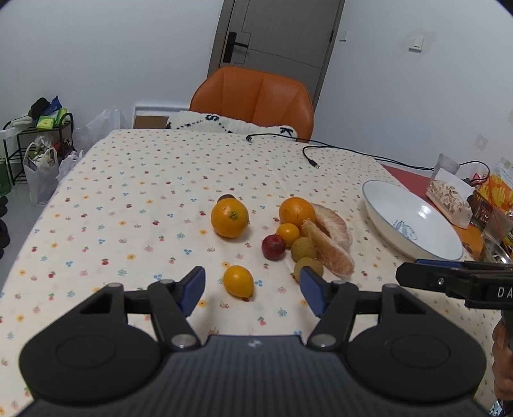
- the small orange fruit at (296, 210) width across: 4 cm
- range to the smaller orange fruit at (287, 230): 25 cm
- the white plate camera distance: 34 cm
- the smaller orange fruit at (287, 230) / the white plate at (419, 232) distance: 27 cm
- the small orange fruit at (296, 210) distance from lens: 26 cm
